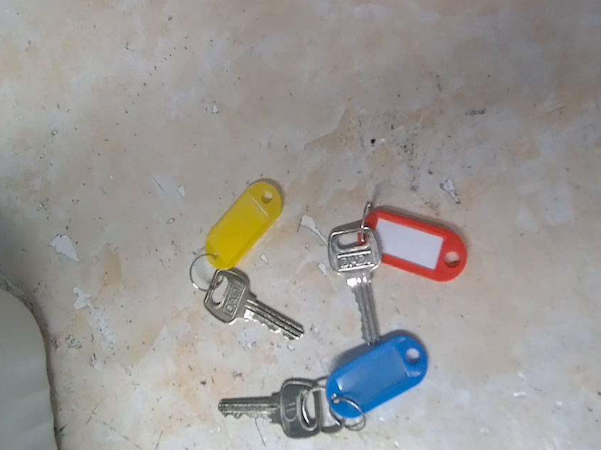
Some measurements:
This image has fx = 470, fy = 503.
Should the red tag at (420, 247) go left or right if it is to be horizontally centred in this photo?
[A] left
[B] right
A
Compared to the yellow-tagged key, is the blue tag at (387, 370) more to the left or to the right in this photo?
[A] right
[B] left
A
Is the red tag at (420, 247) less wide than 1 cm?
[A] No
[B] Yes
A
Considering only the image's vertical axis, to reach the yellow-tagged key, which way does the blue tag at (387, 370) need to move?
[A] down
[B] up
B
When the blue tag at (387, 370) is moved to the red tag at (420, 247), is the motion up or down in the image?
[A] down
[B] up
B
